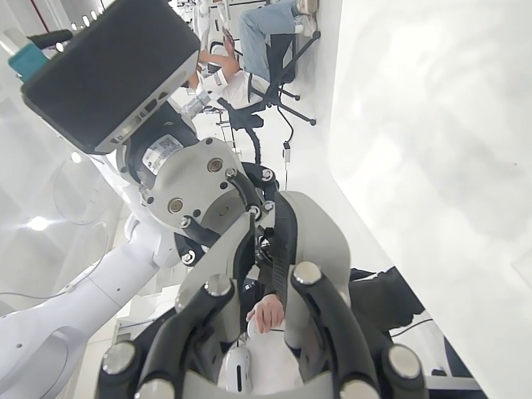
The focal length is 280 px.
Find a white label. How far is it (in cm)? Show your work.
Location: (163, 148)
Endpoints: (147, 166), (174, 138)
Size in the image = sqrt((174 - 147)^2 + (166 - 138)^2) = 39 px
Real size: about 2.7 cm
Distance = focal length * real size / size in the image = 280 * 2.7 / 39 = 19.4 cm
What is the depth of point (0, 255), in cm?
415.7
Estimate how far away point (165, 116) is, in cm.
19.7
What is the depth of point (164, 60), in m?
0.103
